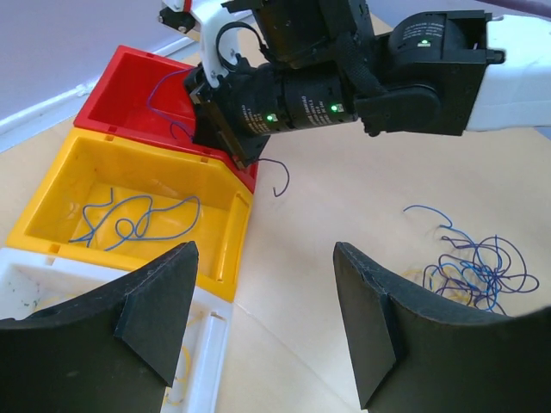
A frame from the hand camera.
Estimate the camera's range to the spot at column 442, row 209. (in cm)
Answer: 46.6
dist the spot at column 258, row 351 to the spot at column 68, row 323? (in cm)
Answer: 28.7
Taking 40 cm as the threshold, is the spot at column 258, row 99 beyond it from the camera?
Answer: No
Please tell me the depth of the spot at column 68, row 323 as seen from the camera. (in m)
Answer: 0.063
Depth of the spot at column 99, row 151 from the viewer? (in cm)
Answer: 33.0
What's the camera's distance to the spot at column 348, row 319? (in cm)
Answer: 12.2
